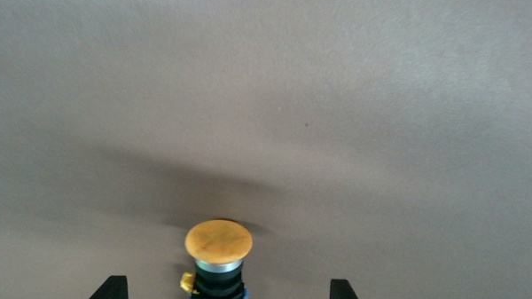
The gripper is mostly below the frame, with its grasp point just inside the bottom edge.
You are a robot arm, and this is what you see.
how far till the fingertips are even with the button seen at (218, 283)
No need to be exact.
4 centimetres
